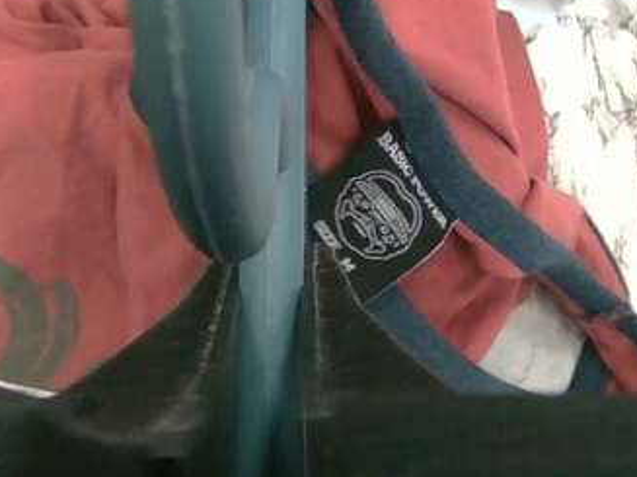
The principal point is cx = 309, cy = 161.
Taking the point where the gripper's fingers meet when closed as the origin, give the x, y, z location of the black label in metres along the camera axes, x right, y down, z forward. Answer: (0.025, -0.005, 0.072)
